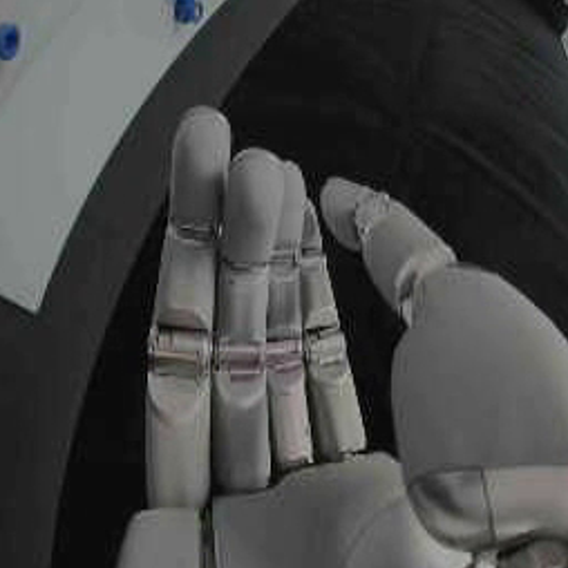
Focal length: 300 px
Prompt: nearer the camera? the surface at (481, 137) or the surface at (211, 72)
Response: The surface at (211, 72).

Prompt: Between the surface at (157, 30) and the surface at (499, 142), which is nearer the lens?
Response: The surface at (157, 30).

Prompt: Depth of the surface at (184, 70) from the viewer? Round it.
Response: 12 inches.

